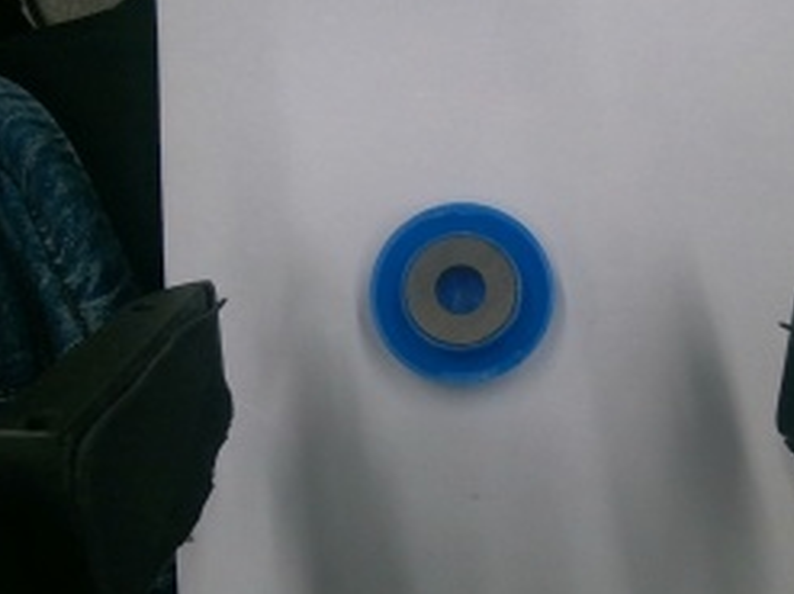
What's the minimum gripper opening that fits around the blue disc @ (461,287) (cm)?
2.8

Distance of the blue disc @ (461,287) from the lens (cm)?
11.0

